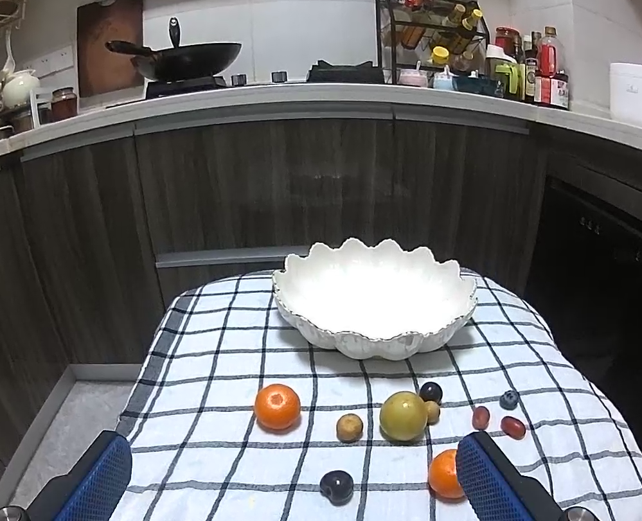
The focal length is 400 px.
- Compared with the empty white scalloped bowl near column 373, row 305, is the dark plum near column 337, row 488 farther from the camera? Return JSON.
- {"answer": false}
- Say how much deeper the surface at column 18, row 352 sits than the surface at column 332, row 276. (in centimetres) Return JSON.
- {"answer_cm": 15.4}
- For the surface at column 597, row 202 and the green fruit near column 403, row 416, how much farther from the camera is the first? (in centimetres) Return JSON.
- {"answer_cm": 33.2}
- How far into the scene is the surface at column 428, row 155, counting from the camera? (in centimetres) Return JSON.
- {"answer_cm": 87.4}
- I want to know how far the wok near column 175, row 59 is from the camera. (in centimetres) Return JSON.
- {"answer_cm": 90.2}
- Work out how far the blueberry near column 510, row 399 is from the camera's viewpoint. (in centimetres) Return JSON.
- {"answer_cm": 38.2}
- Depth to the surface at column 7, row 365, please. (in centimetres) Return JSON.
- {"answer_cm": 72.5}
